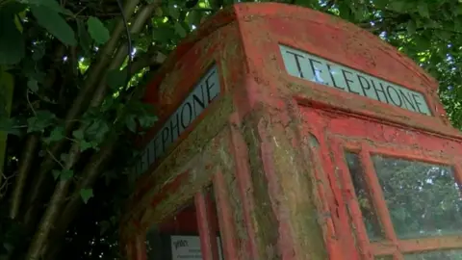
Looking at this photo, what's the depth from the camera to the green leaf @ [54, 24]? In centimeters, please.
121.9 cm or so.
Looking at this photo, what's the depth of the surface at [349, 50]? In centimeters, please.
162.0 cm or so.
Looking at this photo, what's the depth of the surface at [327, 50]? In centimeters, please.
155.7 cm or so.
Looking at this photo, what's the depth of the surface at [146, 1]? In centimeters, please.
181.5 cm or so.
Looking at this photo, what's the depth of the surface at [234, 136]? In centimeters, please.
134.0 cm or so.
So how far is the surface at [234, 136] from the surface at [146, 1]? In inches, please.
That's roughly 23.6 in.
